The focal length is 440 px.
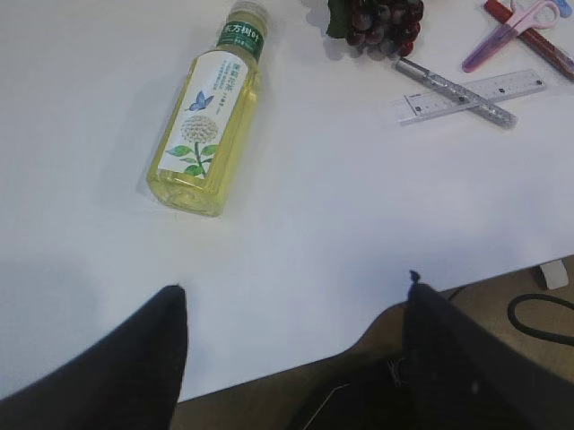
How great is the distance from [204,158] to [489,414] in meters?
0.293

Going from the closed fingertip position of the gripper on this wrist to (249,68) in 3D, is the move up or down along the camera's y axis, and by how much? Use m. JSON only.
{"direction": "up", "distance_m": 0.145}

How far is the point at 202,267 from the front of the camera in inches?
14.59

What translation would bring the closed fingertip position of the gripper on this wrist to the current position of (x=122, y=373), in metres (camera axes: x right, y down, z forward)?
(-0.031, -0.001, -0.043)

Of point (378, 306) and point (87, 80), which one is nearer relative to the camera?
point (378, 306)

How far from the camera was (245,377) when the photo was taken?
342mm

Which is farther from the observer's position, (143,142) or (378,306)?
(143,142)

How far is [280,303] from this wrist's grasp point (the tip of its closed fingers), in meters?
0.249

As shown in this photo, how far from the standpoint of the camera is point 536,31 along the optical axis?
476 mm

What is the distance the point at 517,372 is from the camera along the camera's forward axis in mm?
77

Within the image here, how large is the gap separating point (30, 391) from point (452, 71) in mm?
471

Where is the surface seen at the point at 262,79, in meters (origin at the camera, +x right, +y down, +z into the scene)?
(-0.025, -0.121, 0.442)

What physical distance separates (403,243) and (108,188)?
26.4 centimetres

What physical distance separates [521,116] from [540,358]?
90.3 cm

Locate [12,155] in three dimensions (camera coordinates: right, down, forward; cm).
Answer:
(-24.6, -4.0, 39.8)

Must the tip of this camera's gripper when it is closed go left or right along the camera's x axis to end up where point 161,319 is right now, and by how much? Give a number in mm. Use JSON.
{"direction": "left", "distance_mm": 30}

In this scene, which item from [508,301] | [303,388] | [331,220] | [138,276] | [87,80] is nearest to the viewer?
[138,276]

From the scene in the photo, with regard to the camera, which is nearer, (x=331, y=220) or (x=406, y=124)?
(x=331, y=220)

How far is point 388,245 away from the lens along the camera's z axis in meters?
0.387

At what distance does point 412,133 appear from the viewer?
0.429 meters

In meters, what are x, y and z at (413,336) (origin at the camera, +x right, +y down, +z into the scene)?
(0.032, 0.034, 0.111)

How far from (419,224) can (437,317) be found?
1.017 feet

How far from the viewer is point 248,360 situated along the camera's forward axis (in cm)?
34.7

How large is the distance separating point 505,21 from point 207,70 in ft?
1.087

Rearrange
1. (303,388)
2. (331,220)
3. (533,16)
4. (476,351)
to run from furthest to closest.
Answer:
(303,388)
(533,16)
(331,220)
(476,351)

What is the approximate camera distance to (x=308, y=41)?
46.3 cm

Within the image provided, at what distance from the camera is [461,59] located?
0.465 m
